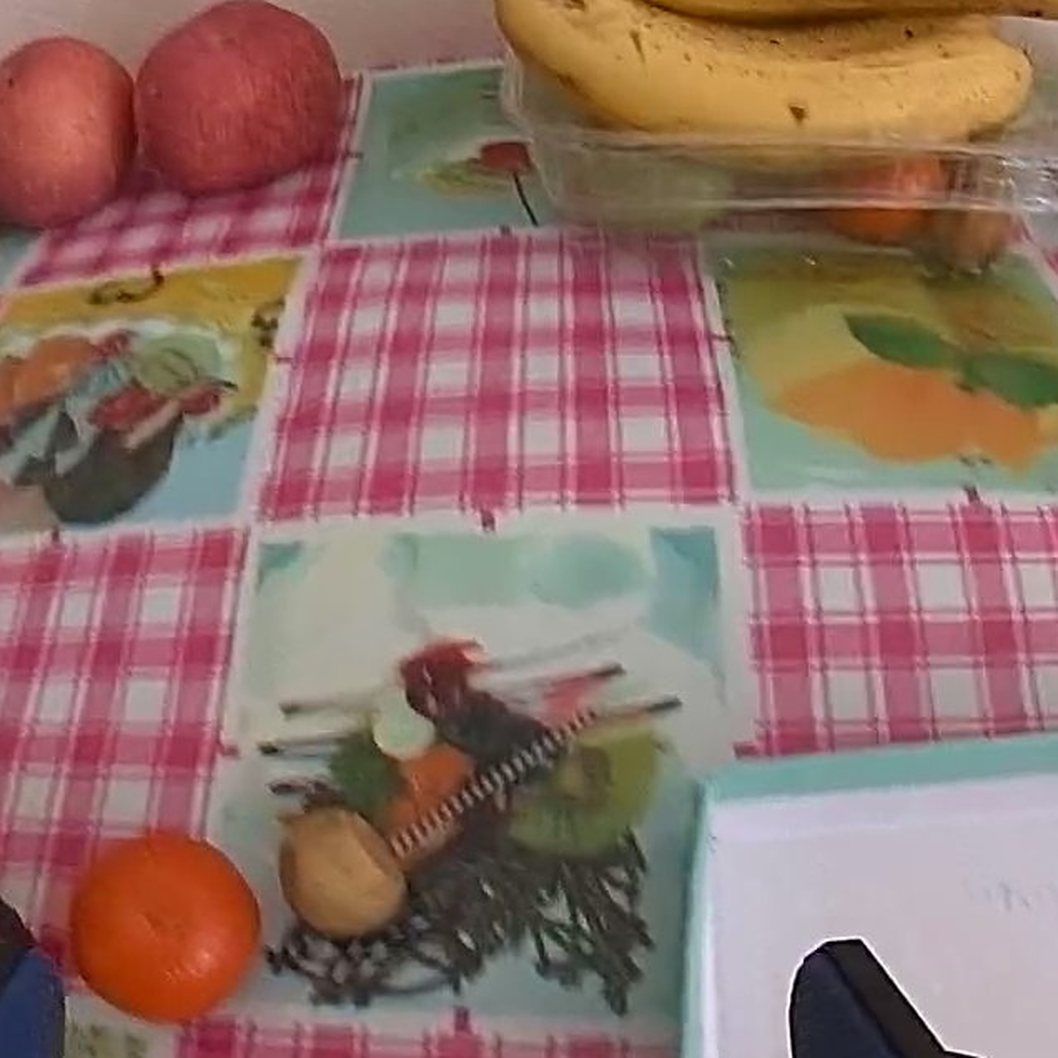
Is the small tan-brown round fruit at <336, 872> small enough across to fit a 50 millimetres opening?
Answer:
yep
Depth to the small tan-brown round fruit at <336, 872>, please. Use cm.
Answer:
approximately 19.8 centimetres
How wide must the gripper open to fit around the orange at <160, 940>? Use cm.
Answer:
approximately 3.8 centimetres
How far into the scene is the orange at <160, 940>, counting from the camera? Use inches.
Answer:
approximately 7.4 inches
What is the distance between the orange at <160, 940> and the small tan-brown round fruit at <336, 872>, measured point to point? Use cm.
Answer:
approximately 3.7 centimetres
